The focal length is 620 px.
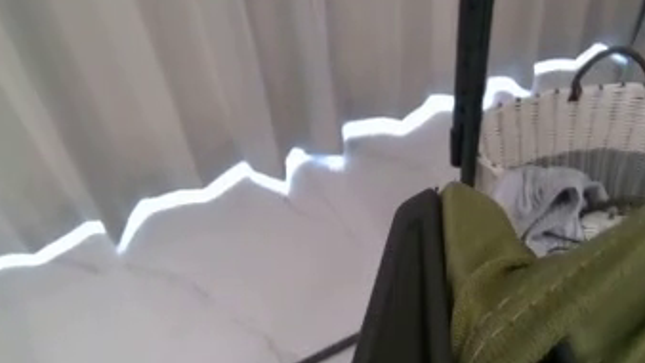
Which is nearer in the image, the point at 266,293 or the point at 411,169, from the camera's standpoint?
the point at 266,293

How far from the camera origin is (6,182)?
1.41 meters

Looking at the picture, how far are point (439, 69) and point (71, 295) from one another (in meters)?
1.10

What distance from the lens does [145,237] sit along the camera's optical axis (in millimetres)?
1537

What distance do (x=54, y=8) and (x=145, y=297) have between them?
61.3cm

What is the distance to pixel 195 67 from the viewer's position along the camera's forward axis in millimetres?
1439

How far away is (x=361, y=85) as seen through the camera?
1655mm

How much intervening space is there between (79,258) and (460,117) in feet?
3.38

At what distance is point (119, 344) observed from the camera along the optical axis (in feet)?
4.32

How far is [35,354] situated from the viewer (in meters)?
1.32

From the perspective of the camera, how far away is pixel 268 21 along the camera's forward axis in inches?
55.76

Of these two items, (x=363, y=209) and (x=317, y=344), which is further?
(x=363, y=209)

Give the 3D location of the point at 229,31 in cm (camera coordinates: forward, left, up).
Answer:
(139.4, 19.3, 32.2)

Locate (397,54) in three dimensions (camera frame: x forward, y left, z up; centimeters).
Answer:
(162.1, -20.3, 32.8)

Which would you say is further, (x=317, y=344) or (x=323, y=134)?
(x=323, y=134)

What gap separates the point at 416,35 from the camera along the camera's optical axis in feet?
5.30

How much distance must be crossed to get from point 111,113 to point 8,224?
1.150 feet

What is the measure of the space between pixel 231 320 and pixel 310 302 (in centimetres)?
17.0

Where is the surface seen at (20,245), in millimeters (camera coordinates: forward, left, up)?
(1507, 696, -153)

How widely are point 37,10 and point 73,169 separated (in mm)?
342

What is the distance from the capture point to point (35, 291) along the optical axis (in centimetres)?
145.0
